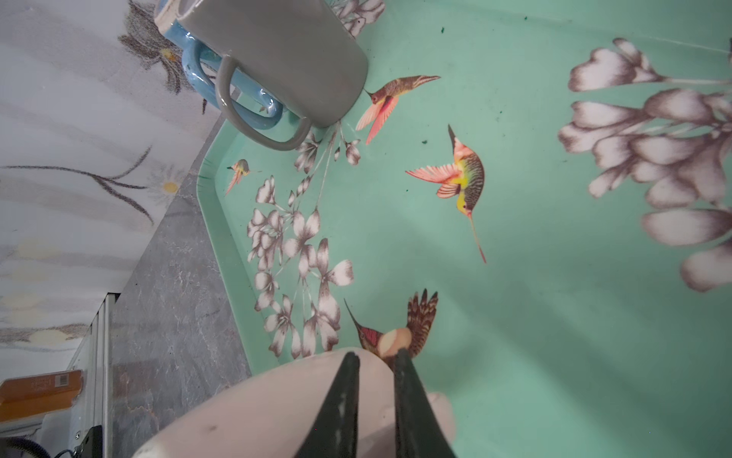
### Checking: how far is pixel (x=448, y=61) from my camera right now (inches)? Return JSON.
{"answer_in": 7.1}

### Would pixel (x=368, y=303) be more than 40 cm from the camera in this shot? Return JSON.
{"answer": false}

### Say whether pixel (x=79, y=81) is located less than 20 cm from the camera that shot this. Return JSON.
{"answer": false}

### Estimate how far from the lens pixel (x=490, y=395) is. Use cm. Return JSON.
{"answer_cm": 12.3}

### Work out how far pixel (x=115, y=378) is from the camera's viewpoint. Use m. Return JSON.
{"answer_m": 0.383}

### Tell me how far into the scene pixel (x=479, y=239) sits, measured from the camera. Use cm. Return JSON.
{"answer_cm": 14.2}

